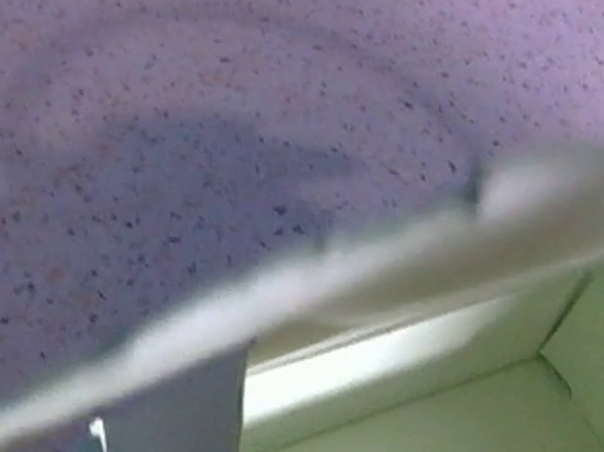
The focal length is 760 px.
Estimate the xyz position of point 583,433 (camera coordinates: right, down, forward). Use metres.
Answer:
(0.085, 0.063, 0.226)

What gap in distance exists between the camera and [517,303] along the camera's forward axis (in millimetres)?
205

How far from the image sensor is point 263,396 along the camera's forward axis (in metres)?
0.18

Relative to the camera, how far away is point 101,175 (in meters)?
0.24

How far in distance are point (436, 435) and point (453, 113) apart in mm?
136

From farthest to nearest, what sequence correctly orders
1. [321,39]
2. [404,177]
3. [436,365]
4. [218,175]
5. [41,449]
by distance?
[321,39], [404,177], [218,175], [436,365], [41,449]

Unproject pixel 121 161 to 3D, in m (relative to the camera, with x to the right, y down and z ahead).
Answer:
(-0.058, -0.020, 0.244)

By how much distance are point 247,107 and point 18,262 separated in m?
0.10

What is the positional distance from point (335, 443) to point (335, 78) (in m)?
0.14

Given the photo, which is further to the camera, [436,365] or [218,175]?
[218,175]

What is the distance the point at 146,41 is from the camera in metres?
0.28

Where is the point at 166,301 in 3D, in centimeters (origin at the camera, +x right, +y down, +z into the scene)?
(-4.0, 2.2, 21.9)

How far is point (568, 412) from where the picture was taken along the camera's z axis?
0.750ft

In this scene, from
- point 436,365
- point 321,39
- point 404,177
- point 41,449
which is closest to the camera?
point 41,449

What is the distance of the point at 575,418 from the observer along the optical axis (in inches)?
8.99

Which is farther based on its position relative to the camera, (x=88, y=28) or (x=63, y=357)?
(x=88, y=28)

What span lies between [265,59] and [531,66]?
120 millimetres

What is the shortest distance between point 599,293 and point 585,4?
0.690 feet

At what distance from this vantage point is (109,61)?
0.881 feet

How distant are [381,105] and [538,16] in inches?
4.46

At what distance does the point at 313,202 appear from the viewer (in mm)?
254

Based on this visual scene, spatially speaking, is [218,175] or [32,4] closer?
[218,175]

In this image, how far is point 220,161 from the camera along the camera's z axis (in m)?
0.26
